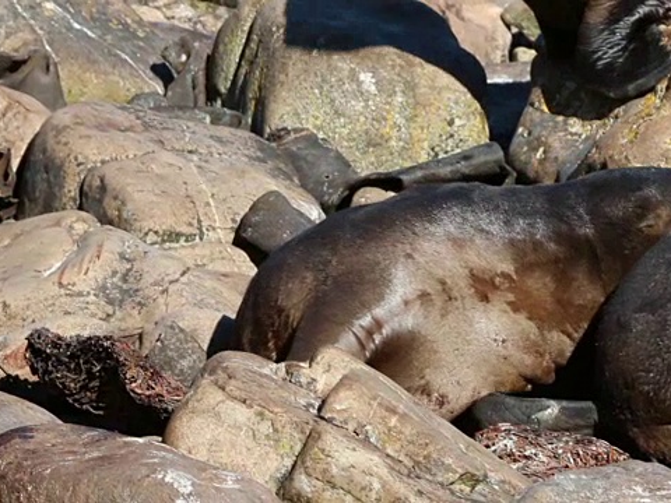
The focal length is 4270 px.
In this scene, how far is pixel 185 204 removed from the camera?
21.3 metres

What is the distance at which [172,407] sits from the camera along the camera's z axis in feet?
46.5

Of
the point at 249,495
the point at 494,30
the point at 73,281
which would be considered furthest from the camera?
the point at 494,30

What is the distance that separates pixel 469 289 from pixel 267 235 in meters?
5.28

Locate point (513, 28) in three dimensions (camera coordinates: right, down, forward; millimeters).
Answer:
(1417, -1772, 33970)

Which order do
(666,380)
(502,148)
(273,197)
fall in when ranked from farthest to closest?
(502,148) > (273,197) > (666,380)

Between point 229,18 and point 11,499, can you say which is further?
point 229,18

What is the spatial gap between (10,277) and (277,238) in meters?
2.77

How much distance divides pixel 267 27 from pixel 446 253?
38.4 ft

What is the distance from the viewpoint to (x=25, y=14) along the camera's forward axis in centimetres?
2887

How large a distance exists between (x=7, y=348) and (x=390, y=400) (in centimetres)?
496

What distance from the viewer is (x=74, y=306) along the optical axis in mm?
17343

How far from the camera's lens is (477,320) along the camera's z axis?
15.3 meters

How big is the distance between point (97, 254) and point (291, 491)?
697cm

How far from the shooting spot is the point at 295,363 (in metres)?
12.3

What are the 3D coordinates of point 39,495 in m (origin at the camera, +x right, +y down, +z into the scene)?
(-0.71, 0.59, 10.27)

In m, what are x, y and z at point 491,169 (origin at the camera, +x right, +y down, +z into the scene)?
(0.85, -0.45, 23.34)

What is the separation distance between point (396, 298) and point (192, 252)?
4.98 m

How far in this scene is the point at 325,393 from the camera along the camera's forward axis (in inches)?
469

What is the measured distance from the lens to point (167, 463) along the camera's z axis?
1023 centimetres

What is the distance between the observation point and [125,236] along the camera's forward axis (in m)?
18.3

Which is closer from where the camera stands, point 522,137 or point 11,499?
point 11,499

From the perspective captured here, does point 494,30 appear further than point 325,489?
Yes
